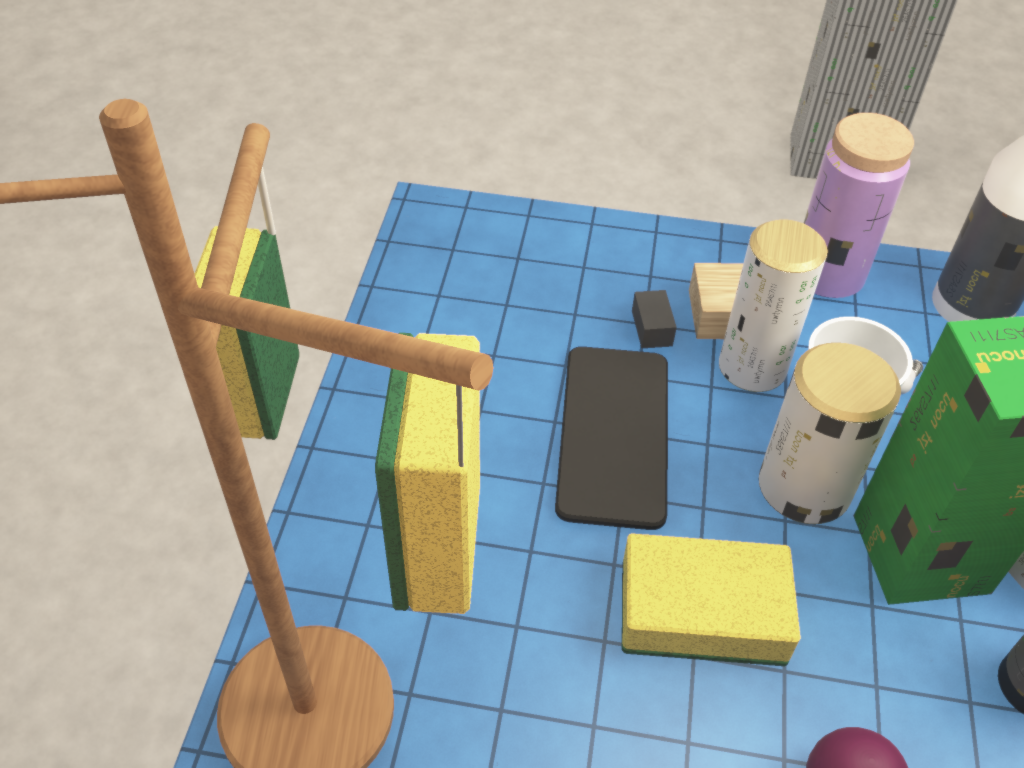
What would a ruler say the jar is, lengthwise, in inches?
5.9 inches
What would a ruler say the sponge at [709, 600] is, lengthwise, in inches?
4.2 inches
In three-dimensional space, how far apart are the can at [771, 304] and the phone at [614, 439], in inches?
5.8 inches
